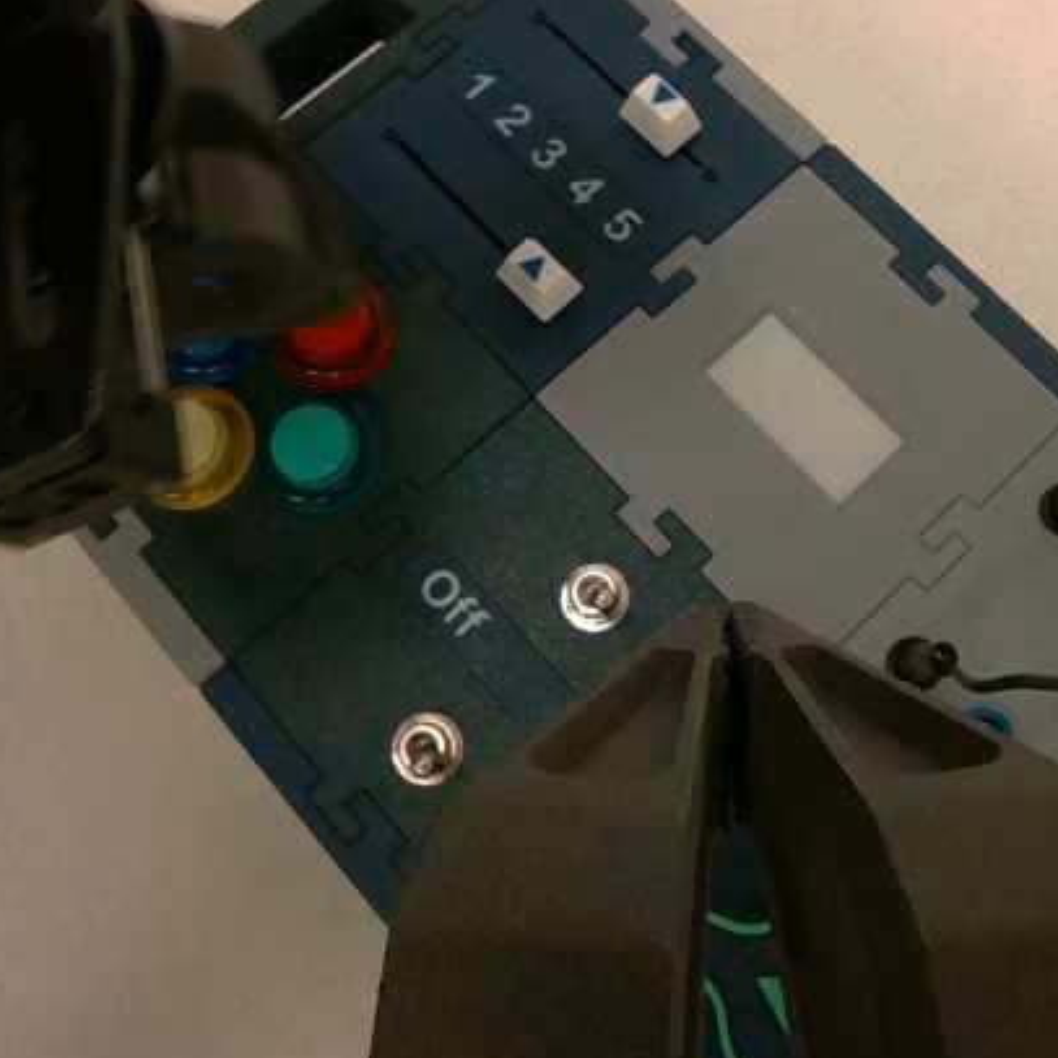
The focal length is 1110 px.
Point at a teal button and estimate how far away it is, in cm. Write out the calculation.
Position in the image: (315, 432)
Opposite edges: (271, 447), (360, 447)
Span in the image = 360 - 271 = 89 px
Real span ≈ 2.2 cm
Distance from the camera = focal length * real span / span in the image = 1110 * 2.2 / 89 = 27.4 cm
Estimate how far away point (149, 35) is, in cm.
19.4
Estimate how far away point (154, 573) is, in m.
0.272
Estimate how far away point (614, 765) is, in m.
0.090
